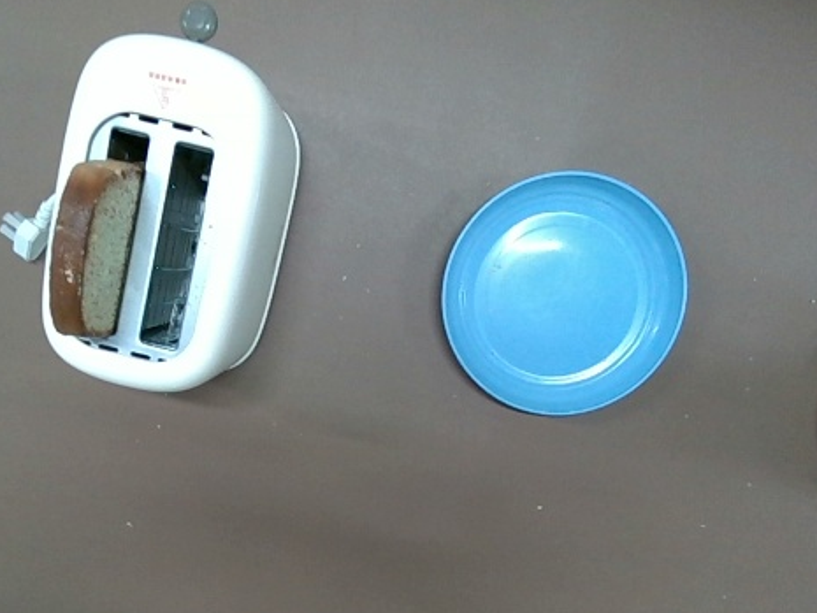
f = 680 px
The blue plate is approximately 20 centimetres in width.
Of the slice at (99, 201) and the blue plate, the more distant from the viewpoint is the blue plate.
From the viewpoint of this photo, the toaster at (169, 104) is 41 centimetres away.
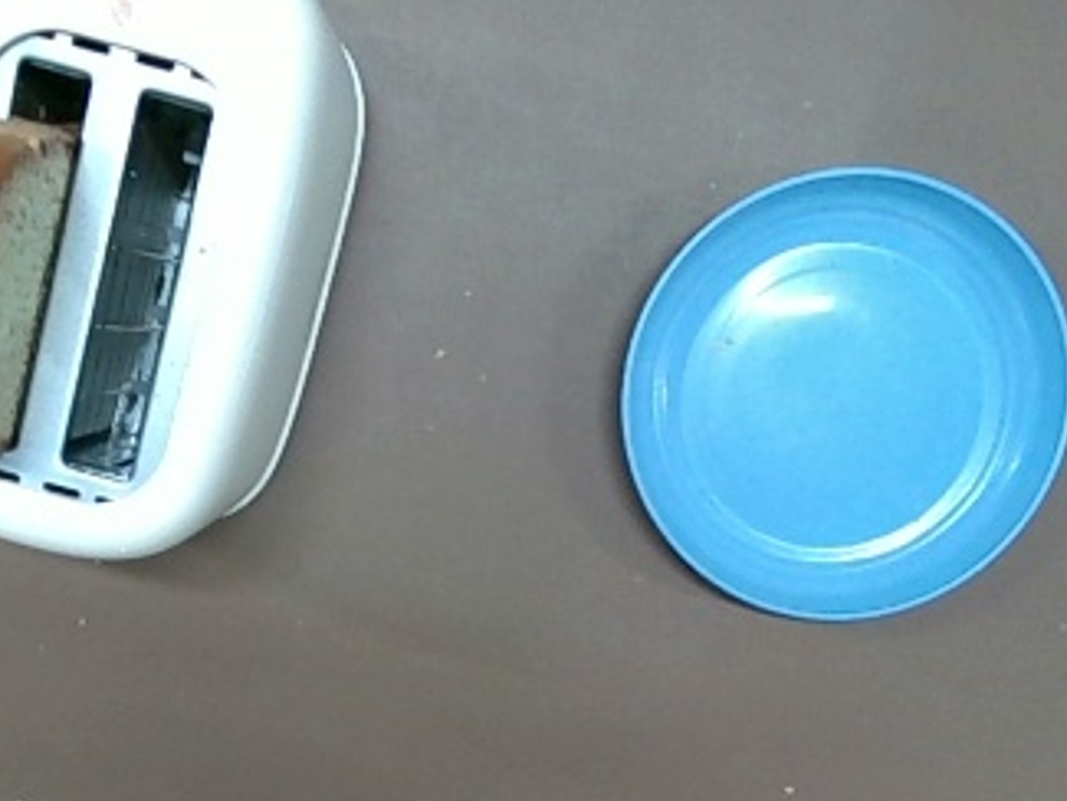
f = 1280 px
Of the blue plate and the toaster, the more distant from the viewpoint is the blue plate.
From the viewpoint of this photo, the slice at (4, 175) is 37 centimetres away.
